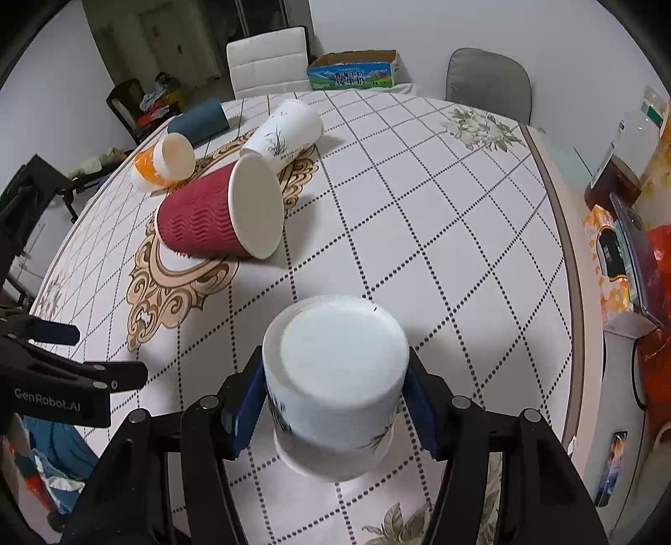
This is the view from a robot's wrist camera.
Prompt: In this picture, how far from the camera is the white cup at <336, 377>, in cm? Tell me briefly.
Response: About 8.3 cm from the camera.

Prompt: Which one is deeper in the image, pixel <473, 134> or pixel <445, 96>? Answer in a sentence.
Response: Pixel <445, 96> is deeper.

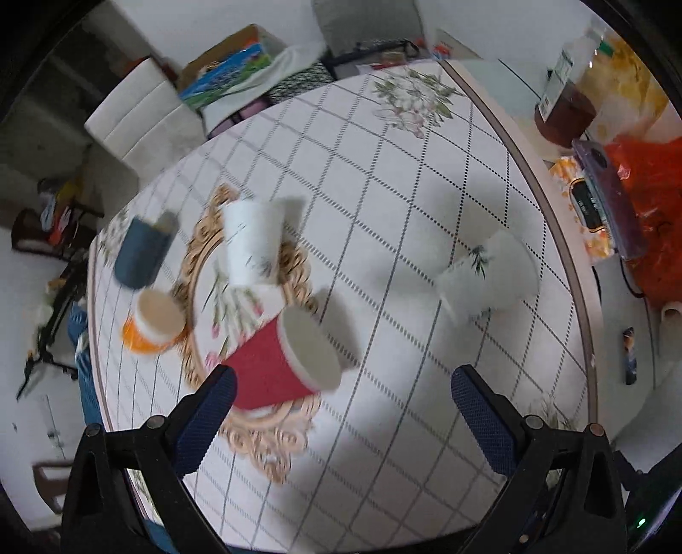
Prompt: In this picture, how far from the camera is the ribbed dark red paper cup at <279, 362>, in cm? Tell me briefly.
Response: About 19.3 cm from the camera.

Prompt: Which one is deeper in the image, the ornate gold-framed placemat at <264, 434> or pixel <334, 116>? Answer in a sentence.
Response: Pixel <334, 116> is deeper.

